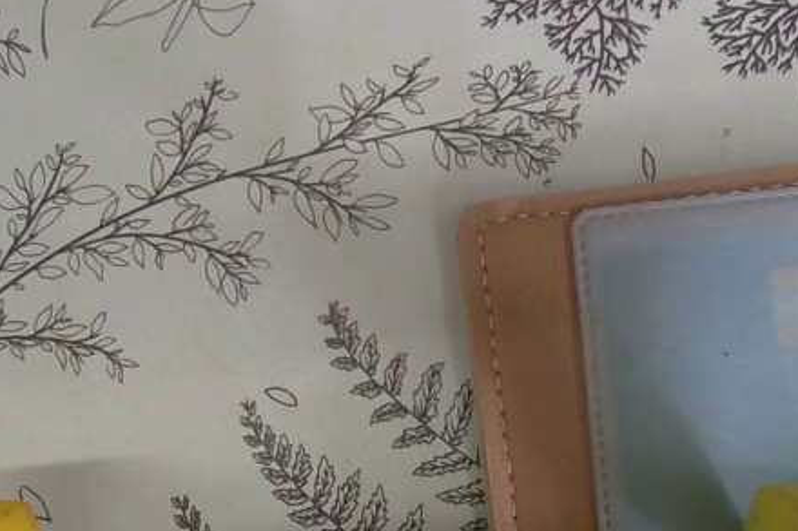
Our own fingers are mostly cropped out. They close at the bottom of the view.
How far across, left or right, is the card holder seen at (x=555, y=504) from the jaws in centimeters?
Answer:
Right: 2.4 centimeters.
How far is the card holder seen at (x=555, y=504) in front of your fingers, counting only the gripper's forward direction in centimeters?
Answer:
0.8 centimeters.
